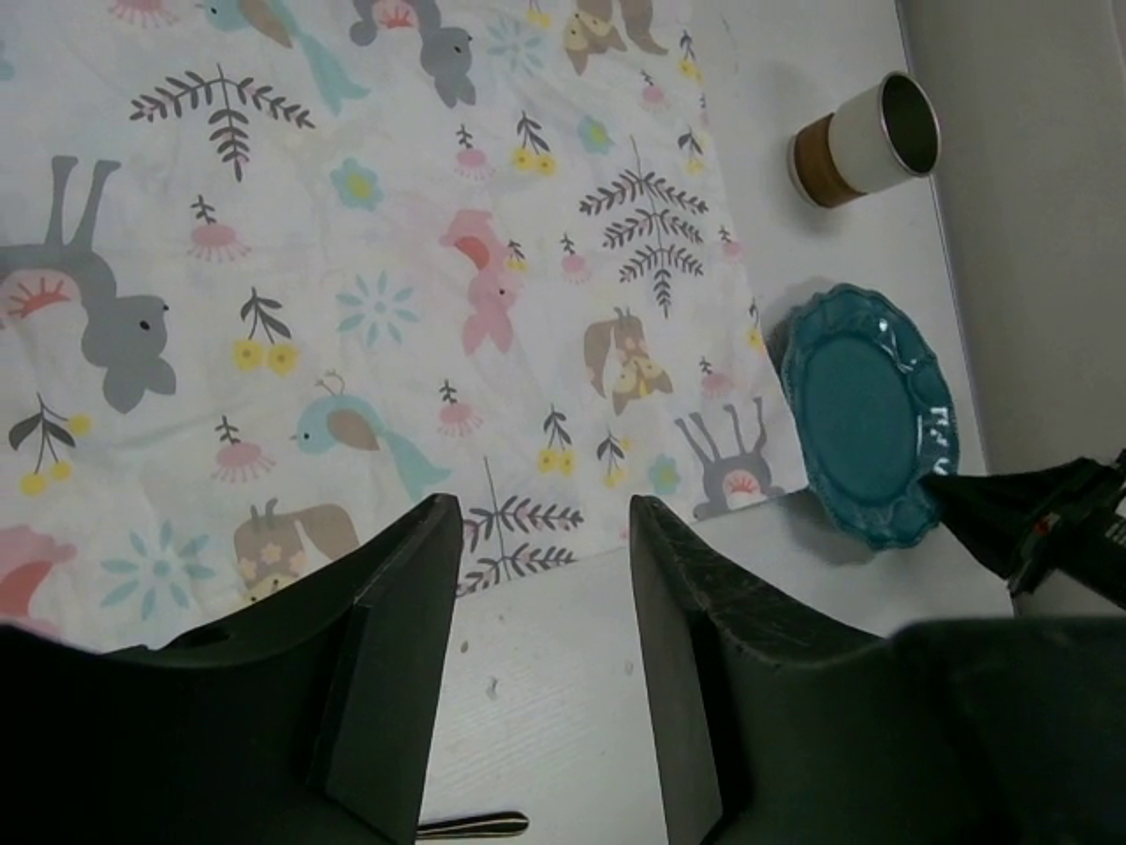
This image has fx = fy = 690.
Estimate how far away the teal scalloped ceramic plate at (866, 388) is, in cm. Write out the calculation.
Physical span ≈ 20.4 cm
Opposite edges: (838, 286), (909, 545)
Span in pixels = √((909 − 838)² + (545 − 286)²) = 269 px
Depth = focal length × physical span ÷ span in pixels = 690 × 20.4 ÷ 269 = 52.3 cm
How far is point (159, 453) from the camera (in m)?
0.278
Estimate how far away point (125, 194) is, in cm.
28.0
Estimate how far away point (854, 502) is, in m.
0.511
